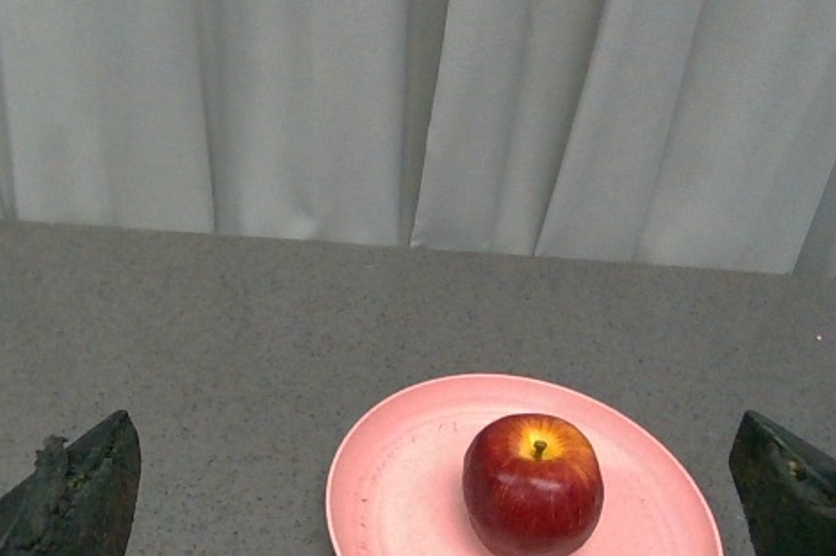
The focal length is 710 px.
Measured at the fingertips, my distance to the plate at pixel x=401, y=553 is 32.8 centimetres.
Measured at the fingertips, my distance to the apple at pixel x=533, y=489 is 28.7 centimetres.
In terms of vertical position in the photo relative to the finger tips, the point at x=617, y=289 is further up.
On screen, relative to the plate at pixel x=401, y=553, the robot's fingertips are higher.
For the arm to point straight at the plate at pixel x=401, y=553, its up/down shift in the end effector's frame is 25.8 centimetres down.
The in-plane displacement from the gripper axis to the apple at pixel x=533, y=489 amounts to 7.8 centimetres right and 19.9 centimetres down.
